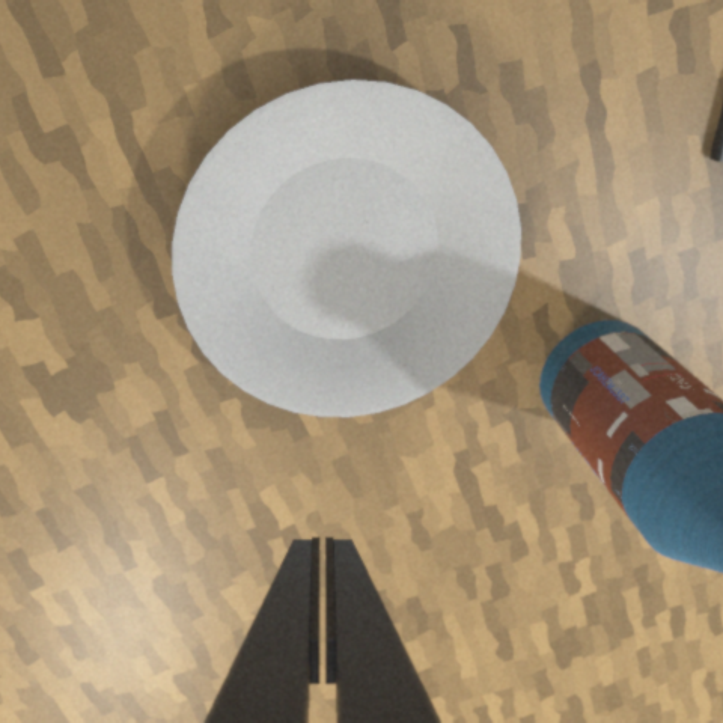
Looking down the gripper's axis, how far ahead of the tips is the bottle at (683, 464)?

roughly 16.6 cm

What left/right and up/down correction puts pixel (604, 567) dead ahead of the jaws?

right by 16.3 cm and down by 19.6 cm

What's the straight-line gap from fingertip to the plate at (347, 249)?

roughly 24.8 cm

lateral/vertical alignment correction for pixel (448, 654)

right by 7.4 cm and down by 25.4 cm

